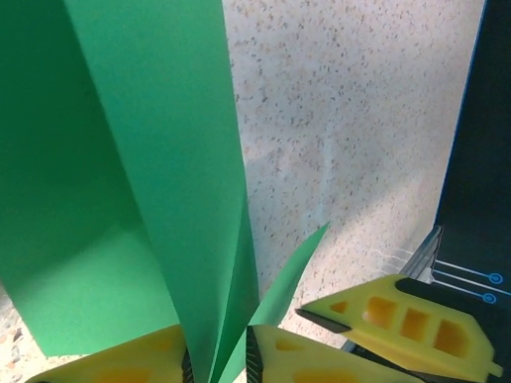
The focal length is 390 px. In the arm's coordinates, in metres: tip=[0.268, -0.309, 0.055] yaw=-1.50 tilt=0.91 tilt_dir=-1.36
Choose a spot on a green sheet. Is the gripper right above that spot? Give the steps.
Green sheet: at (66, 92)
Where the gripper would land: (121, 286)
Gap right in the image ≈ -0.010 m
Gap up in the image ≈ 0.057 m
Image right, in the arm's axes = (cos(yaw), sin(yaw)) = (cos(-1.50), sin(-1.50)) = (0.071, -0.997)
Image up, in the arm's axes = (-sin(yaw), cos(yaw)) = (0.997, 0.071)
Move = gap right × image right + gap up × image up = -0.010 × (0.071, -0.997) + 0.057 × (0.997, 0.071) = (0.056, 0.014) m
Goal = tip + move = (0.268, -0.309) + (0.056, 0.014) = (0.324, -0.295) m
Length of the move = √(0.056² + 0.014²) = 0.058 m
Lined up (within 0.02 m)? 0.058 ≥ 0.02, so no
